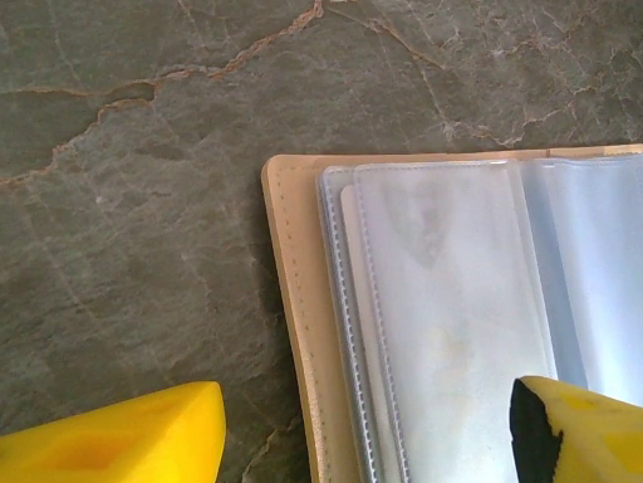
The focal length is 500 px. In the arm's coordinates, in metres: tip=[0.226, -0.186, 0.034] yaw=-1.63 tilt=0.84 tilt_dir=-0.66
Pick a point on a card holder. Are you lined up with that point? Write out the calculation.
Card holder: pixel (465, 296)
Where the gripper would land, going straight down: (323, 394)
Gap right in the picture ~ 0.040 m
Gap up in the picture ~ 0.022 m
Picture right, in the arm's axes = (cos(yaw), sin(yaw)) = (cos(-1.63), sin(-1.63)) = (-0.059, -0.998)
Picture up, in the arm's axes = (-sin(yaw), cos(yaw)) = (0.998, -0.059)
Move = gap right * picture right + gap up * picture up = 0.040 * (-0.059, -0.998) + 0.022 * (0.998, -0.059) = (0.020, -0.041) m
New position = tip + move = (0.226, -0.186) + (0.020, -0.041) = (0.246, -0.227) m
Distance to move = sqrt(0.020**2 + (-0.041)**2) = 0.046 m
Lined up (within 0.02 m)? 0.046 >= 0.02, so no
